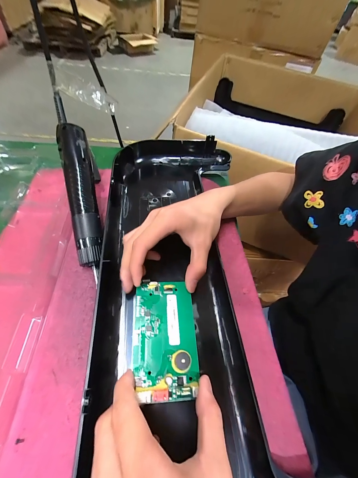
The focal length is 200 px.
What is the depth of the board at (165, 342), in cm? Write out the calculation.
Opposite edges: (156, 281), (166, 402)
Physical size ~ 11.9 cm
Size in the image = sqrt((166 - 156)**2 + (402 - 281)**2) = 121 px
Depth = focal length * physical size / size in the image = 200 * 11.9 / 121 = 19.7 cm
